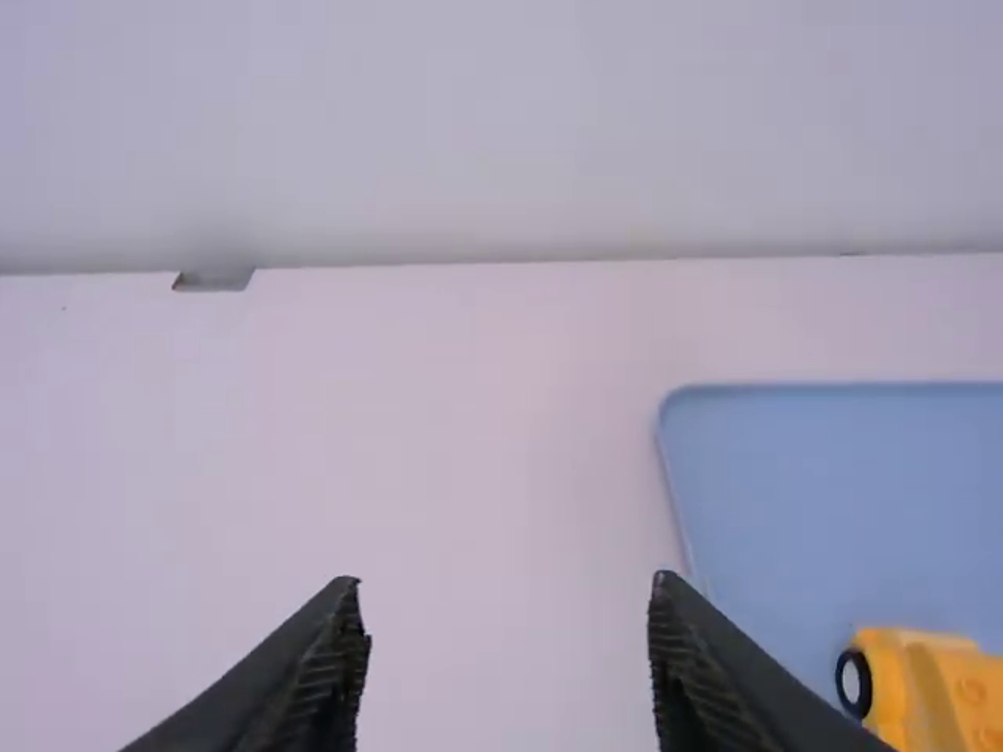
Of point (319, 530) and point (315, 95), point (315, 95) is higher.
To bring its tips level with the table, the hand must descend 211 mm.
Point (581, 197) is 44 mm above the table.
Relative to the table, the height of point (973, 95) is 125 mm.
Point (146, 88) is 144 mm above the table.
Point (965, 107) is 116 mm above the table.
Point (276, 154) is 90 mm above the table.
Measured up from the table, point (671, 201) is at 38 mm.
